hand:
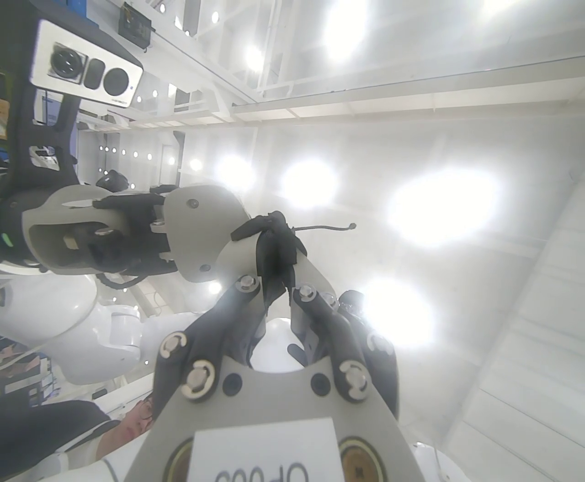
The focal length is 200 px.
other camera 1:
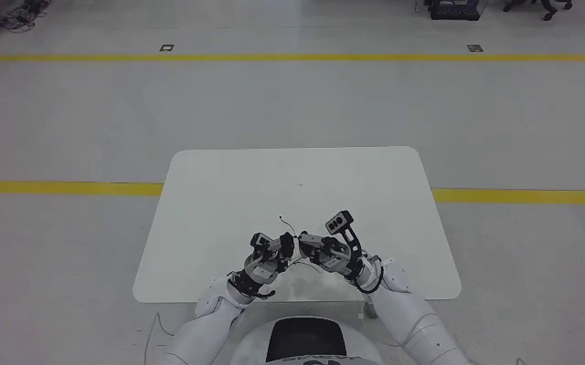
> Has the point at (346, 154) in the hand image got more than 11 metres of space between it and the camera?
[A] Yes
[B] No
[B]
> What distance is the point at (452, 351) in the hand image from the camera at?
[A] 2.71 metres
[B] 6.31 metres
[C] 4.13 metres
[C]
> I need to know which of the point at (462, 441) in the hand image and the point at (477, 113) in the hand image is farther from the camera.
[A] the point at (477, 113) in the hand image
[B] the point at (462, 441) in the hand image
[B]
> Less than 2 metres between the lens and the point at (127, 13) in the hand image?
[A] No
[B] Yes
[A]
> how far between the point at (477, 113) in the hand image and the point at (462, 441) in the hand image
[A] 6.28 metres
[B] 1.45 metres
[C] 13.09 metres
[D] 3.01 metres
[A]
